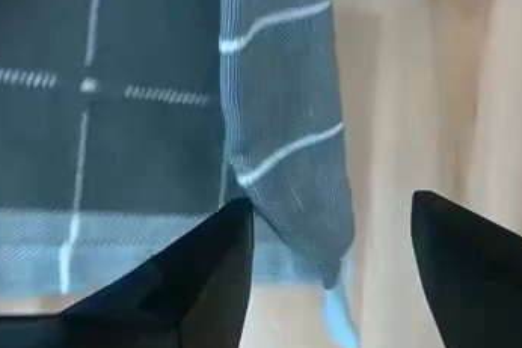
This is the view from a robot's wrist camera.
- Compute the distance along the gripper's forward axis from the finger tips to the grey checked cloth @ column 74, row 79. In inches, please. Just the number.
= 0.4
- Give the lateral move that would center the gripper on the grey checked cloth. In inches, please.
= left: 2.4
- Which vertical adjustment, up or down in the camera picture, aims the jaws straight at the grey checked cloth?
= up
